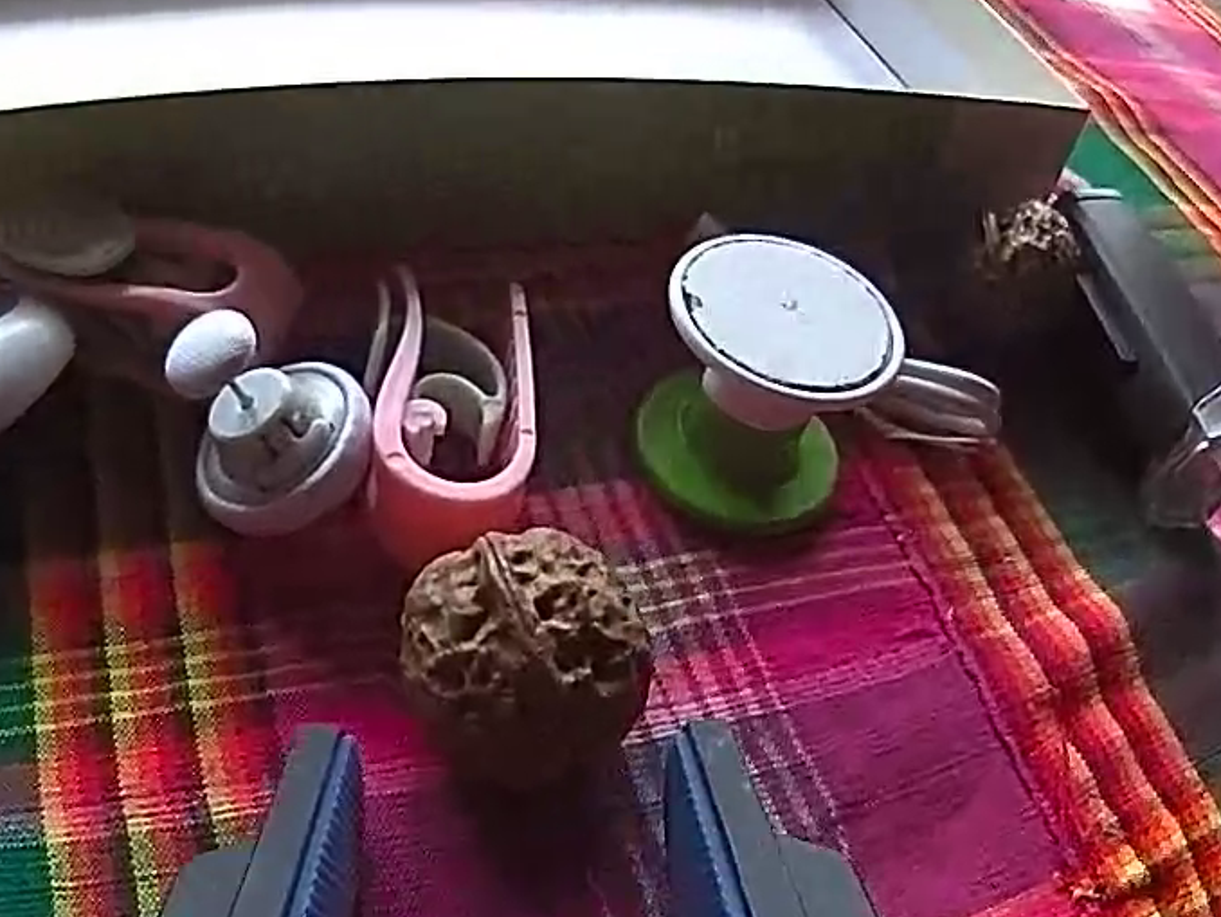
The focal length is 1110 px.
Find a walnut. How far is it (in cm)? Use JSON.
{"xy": [524, 651], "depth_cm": 11.9}
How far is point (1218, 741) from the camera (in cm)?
14.7
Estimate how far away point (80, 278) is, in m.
0.151
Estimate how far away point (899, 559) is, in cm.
16.2
